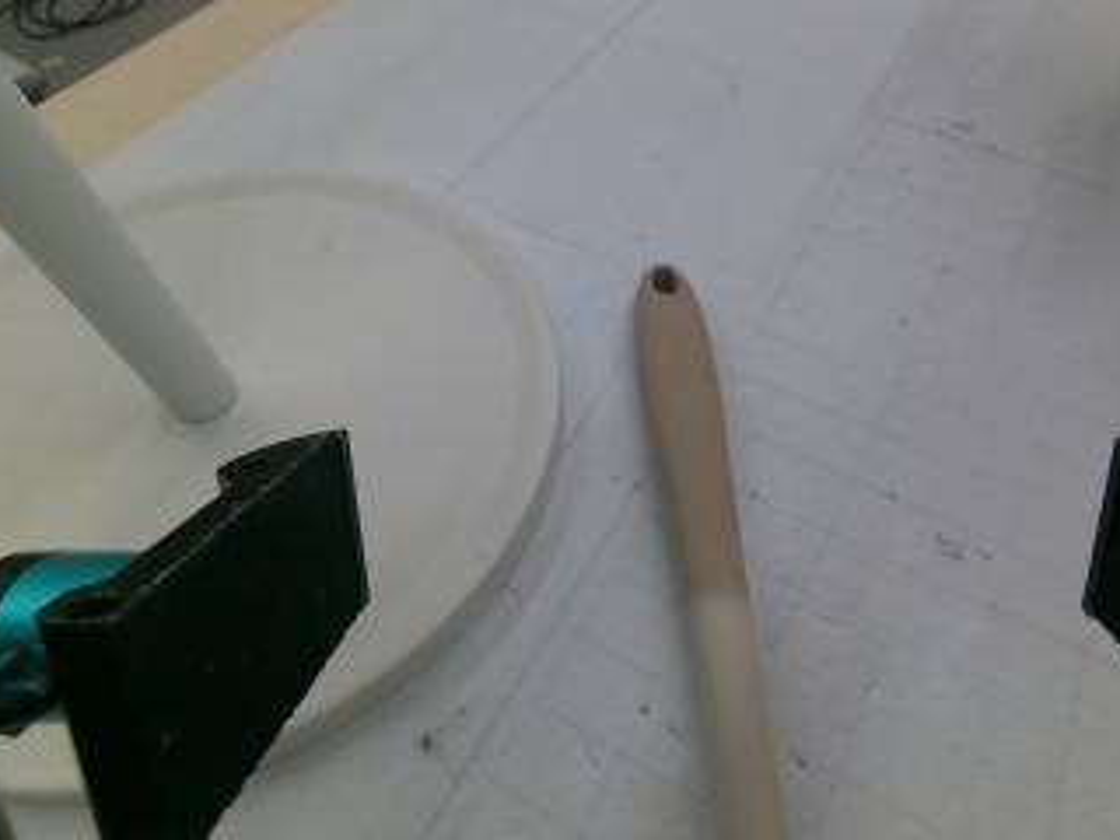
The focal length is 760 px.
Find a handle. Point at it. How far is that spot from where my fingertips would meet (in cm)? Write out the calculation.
Where the fingertips would meet: pixel (712, 470), depth: about 11.4 cm
Handle: pixel (677, 351), depth: about 22.9 cm
Forward = object depth - fingertip depth = 22.9 - 11.4 = 11.5 cm
Right of the fingertips: about -0.1 cm
Down from the fingertips: about -2.8 cm
Distance = sqrt(forward^2 + right^2 + down^2) = sqrt(11.5^2 + (-0.1)^2 + (-2.8)^2) = 11.8 cm
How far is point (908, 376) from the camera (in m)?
0.247
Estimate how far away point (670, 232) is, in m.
0.282
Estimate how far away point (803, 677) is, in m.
0.192
